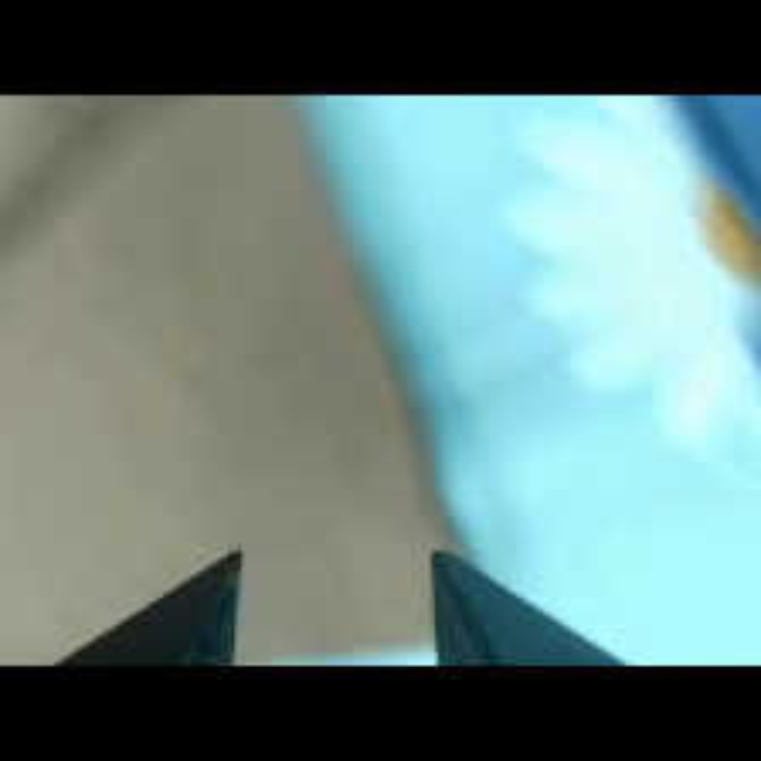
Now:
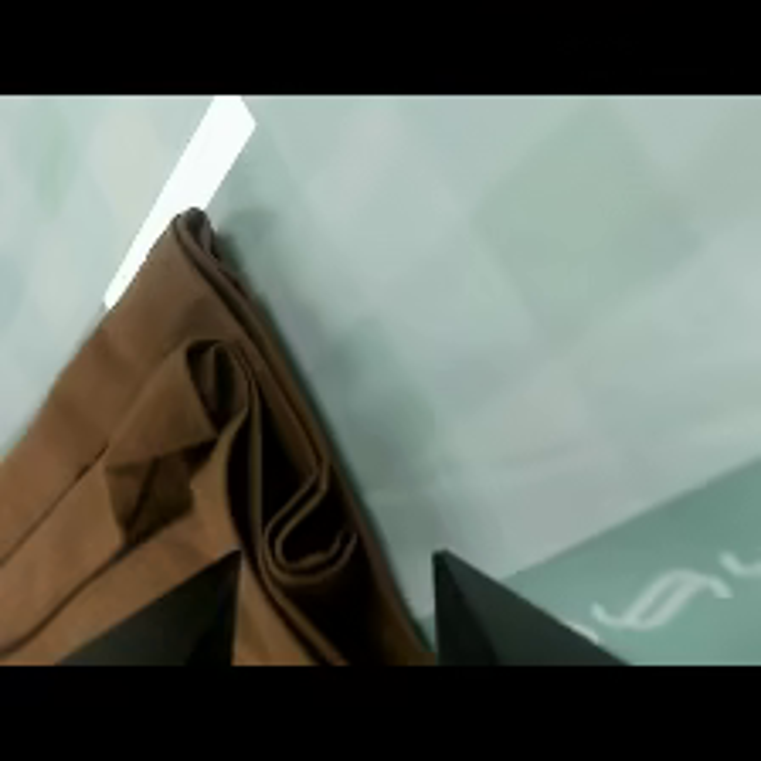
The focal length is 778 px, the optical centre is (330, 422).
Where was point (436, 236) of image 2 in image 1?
out of view
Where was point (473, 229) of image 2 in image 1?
out of view
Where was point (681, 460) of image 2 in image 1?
out of view
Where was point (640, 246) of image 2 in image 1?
out of view
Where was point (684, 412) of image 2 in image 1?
out of view
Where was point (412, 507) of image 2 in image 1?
out of view
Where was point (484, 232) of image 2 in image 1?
out of view
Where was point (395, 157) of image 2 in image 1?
out of view
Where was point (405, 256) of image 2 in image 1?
out of view
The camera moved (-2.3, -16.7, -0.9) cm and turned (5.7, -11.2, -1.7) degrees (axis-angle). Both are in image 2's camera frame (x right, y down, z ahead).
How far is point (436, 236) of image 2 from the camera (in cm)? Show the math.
Same point in image 1: out of view, so can't triangulate
Estimated depth: about 21.6 cm
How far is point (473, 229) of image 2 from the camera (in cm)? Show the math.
Same point in image 1: out of view, so can't triangulate
Estimated depth: about 20.8 cm
